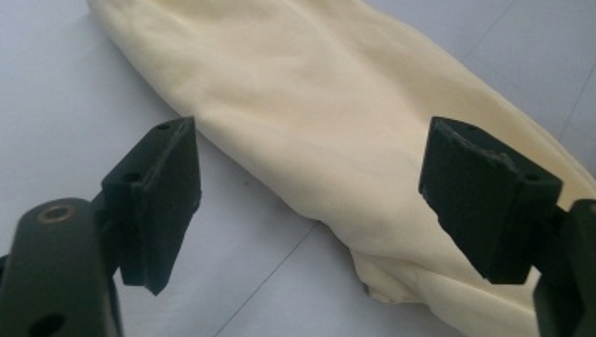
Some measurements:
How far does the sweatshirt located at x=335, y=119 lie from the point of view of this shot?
The depth of the sweatshirt located at x=335, y=119 is 0.184 m.
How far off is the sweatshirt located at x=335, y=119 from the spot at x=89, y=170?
In the real scene, the spot at x=89, y=170 and the sweatshirt located at x=335, y=119 are separated by 0.123 m, point to point.
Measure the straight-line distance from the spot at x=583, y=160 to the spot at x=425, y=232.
A string stretched from the spot at x=583, y=160 to the spot at x=425, y=232 would measure 0.193 m.
